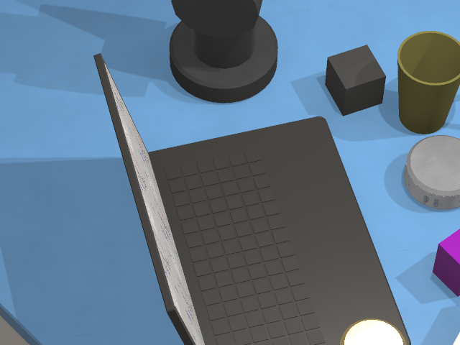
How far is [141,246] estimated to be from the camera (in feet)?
5.847

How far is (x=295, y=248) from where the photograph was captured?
176.8cm

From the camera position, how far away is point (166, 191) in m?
1.811

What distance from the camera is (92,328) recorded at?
5.645 feet

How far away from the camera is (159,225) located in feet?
5.404

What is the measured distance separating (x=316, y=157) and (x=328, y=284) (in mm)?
172

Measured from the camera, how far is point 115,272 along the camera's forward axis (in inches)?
69.39

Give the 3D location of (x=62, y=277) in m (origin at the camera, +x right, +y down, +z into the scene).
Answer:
(-0.183, 0.116, 1.757)

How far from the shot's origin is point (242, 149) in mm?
1846

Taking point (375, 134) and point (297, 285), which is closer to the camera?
point (297, 285)

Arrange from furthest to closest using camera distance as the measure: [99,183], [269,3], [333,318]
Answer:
1. [269,3]
2. [99,183]
3. [333,318]

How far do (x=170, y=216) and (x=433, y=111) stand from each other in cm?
32.5

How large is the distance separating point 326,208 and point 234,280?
0.141 meters

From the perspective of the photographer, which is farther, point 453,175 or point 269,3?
point 269,3

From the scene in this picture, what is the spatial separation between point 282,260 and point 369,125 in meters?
0.224

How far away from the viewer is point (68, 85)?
1.913m

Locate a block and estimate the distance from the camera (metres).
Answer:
(355, 80), 1.856 metres

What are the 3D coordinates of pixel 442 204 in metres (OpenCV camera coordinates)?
(0.239, 0.036, 1.802)
